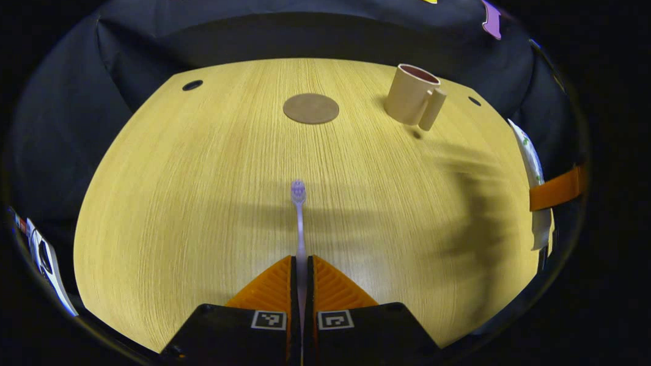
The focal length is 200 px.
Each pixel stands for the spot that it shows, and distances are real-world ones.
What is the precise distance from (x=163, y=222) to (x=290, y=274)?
17.1 cm

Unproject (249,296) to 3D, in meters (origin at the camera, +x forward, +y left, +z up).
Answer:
(0.082, 0.039, -0.070)

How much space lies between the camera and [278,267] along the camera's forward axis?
12.1cm

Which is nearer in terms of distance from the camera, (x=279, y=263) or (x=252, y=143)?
(x=279, y=263)

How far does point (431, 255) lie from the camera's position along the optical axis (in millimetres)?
181

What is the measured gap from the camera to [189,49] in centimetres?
33.7

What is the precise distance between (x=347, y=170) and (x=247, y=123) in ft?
0.557

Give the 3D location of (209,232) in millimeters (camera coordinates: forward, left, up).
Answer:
(167, 118, -59)

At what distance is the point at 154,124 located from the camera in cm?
24.7

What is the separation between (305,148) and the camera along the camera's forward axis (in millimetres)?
242

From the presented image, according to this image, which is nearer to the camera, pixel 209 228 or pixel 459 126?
pixel 209 228

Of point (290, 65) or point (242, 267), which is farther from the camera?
point (290, 65)

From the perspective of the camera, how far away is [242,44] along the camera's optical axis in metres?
0.389

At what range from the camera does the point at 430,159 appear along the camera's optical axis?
261mm

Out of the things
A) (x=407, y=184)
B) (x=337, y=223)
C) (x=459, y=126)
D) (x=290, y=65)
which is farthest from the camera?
(x=290, y=65)

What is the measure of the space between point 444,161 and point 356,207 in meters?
0.179

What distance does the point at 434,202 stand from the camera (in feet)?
0.723

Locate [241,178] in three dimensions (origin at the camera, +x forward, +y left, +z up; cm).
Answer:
(20.8, 9.6, 0.6)

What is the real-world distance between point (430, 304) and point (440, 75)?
816 mm

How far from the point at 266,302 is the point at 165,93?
552mm

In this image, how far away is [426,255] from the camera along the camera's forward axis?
0.595 feet

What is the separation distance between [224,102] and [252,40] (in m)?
0.315

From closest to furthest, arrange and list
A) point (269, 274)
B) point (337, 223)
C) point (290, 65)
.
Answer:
point (269, 274) < point (337, 223) < point (290, 65)
